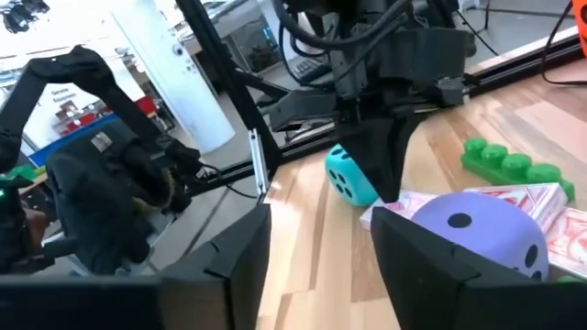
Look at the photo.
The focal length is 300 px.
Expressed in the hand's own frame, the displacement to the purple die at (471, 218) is 4.9 inches to the right, 2.4 inches down and 4.0 inches forward.
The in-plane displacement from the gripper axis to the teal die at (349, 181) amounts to 2.5 inches to the right and 4.2 inches down.
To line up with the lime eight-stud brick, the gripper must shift right.
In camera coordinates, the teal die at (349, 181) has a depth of 15.9 inches.
